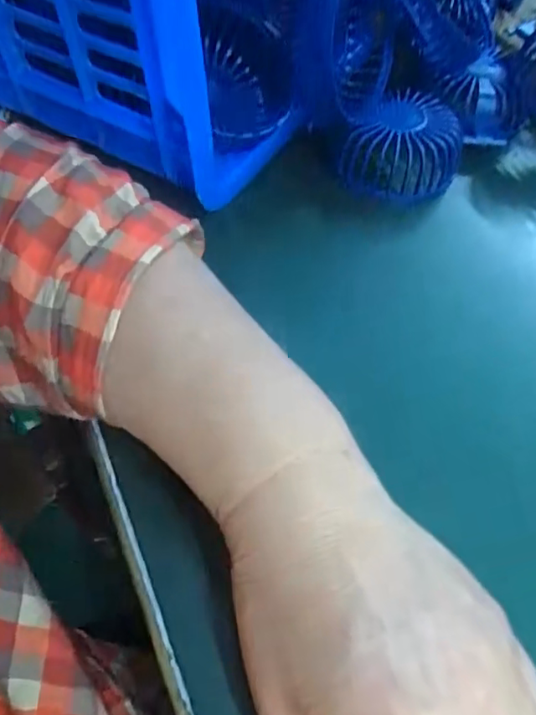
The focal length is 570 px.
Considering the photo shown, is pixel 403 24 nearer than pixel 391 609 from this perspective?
No

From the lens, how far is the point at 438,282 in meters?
0.359

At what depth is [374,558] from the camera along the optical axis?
0.578 ft

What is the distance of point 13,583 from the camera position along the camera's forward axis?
231mm

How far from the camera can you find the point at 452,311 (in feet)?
1.150

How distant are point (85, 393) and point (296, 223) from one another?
212mm

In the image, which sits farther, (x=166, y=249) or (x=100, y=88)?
(x=100, y=88)

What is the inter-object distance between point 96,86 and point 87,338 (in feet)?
0.610

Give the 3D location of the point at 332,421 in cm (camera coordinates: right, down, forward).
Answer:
(2.4, 2.4, 21.2)

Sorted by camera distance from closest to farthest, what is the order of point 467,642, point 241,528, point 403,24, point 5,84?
point 467,642 < point 241,528 < point 5,84 < point 403,24

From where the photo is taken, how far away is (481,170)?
1.337 feet

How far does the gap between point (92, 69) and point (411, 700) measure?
332 mm

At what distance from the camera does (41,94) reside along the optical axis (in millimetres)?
356

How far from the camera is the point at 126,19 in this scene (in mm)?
293

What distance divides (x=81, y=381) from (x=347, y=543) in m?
0.121

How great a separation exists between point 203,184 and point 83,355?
15.8 centimetres

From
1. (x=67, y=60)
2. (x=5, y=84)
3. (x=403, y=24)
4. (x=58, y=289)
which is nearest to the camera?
(x=58, y=289)

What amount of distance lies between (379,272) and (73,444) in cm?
49.1

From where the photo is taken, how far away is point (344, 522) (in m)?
0.183

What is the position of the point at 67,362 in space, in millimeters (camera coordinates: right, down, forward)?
(-79, 2, 226)

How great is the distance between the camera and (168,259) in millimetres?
236

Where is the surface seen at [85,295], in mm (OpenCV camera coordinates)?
(-70, -24, 221)

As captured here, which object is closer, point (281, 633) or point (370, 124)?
point (281, 633)
